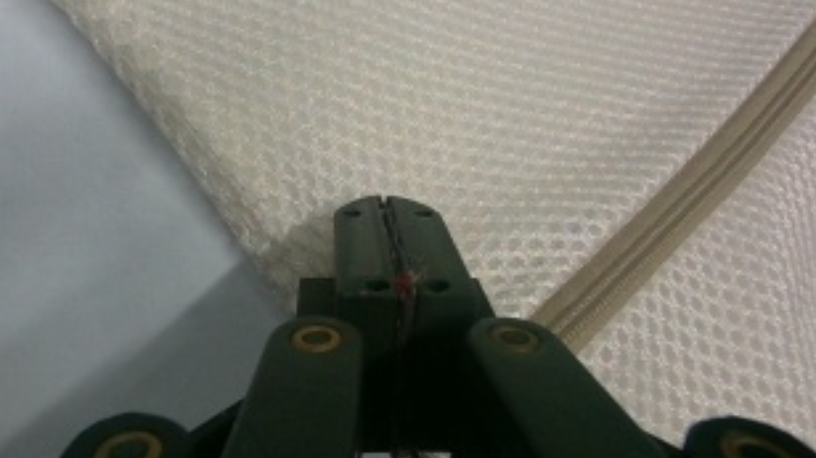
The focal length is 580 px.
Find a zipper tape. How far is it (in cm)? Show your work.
Pixel: (721, 152)
Edges: (715, 133), (752, 168)
Size in the image = √((752 - 715)² + (168 - 133)²) = 51 px
Physical size ≈ 1.3 cm
Distance = focal length · physical size / size in the image = 580 · 1.3 / 51 = 14.8 cm
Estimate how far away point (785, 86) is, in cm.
15.9
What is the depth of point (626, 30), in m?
0.150
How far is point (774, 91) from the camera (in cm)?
15.7
